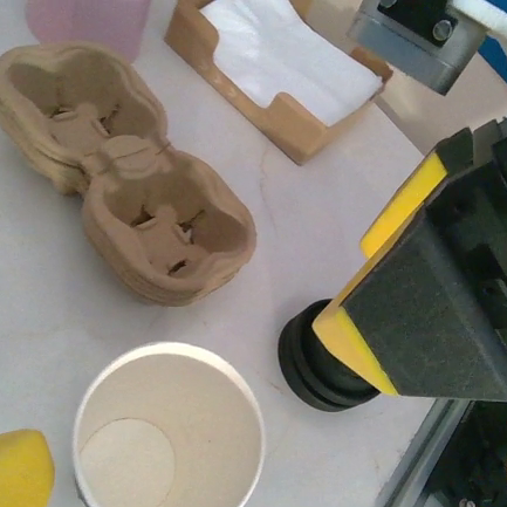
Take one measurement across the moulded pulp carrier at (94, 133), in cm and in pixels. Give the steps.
Actual size ≈ 21.6 cm
Endpoints: (24, 47), (219, 287)
Apparent size = √((219 − 24)² + (287 − 47)²) = 309 px
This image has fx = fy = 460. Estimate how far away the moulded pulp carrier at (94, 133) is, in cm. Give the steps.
Distance = focal length × actual size / apparent size = 460 × 21.6 / 309 = 32.2 cm
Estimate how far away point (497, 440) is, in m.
0.407
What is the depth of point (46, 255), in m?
0.328
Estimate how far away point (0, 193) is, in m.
0.334
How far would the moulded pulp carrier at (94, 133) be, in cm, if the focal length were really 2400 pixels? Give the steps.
Distance = focal length × actual size / apparent size = 2400 × 21.6 / 309 = 167.8 cm
